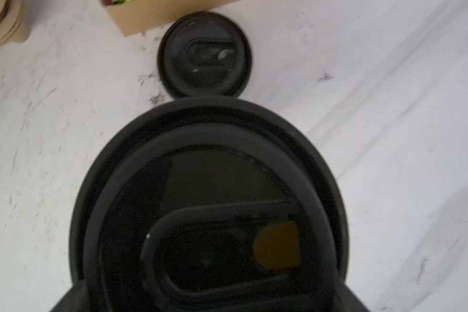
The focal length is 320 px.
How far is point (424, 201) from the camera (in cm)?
27.3
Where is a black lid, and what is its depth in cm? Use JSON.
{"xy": [205, 53], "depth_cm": 28.9}
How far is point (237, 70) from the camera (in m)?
0.282
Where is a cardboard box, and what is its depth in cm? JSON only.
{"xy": [158, 9], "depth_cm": 28.6}
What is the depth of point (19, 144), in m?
0.302
